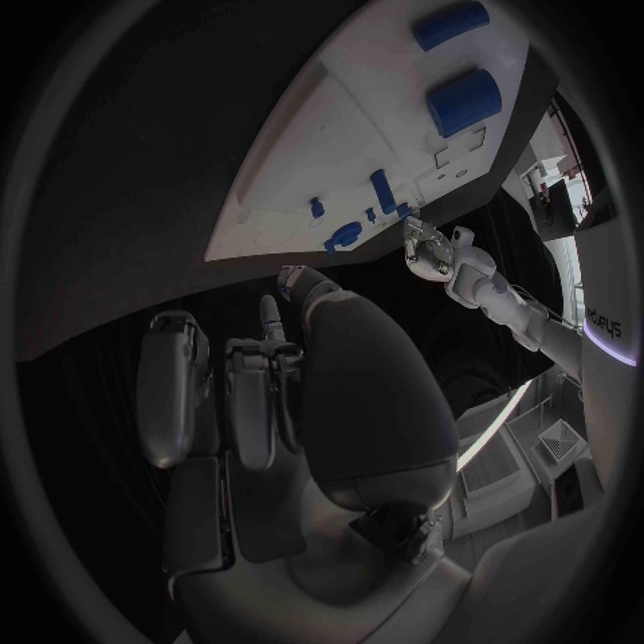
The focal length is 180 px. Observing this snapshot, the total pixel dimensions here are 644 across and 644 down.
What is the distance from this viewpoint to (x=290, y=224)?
9.02 inches

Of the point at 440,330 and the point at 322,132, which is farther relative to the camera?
the point at 440,330

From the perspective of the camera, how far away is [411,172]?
196mm

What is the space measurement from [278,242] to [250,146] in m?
0.16

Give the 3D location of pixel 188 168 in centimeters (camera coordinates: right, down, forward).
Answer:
(-9.4, -9.0, 9.2)

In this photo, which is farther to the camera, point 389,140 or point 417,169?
point 417,169

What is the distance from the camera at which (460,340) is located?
33.54 inches

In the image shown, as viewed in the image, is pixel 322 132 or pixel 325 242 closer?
pixel 322 132

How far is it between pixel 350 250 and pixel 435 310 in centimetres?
72.3

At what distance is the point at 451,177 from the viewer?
21.5 centimetres

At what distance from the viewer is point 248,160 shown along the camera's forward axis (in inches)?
4.30

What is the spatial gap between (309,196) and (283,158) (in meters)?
0.06

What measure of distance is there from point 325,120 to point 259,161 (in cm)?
5.1

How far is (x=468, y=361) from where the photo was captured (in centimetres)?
83.9

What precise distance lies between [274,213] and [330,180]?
2.91 inches

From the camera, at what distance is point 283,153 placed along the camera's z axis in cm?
10.3

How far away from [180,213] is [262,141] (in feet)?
0.31

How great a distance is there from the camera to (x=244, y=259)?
0.27 meters

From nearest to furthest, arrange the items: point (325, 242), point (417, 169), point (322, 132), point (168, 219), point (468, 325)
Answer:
1. point (322, 132)
2. point (168, 219)
3. point (417, 169)
4. point (325, 242)
5. point (468, 325)

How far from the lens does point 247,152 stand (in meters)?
0.11

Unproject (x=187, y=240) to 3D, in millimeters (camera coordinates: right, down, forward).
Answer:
(-144, -71, 160)

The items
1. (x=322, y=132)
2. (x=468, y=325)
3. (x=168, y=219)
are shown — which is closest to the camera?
(x=322, y=132)

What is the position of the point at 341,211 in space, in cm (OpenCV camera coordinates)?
(3.5, -13.0, 24.4)
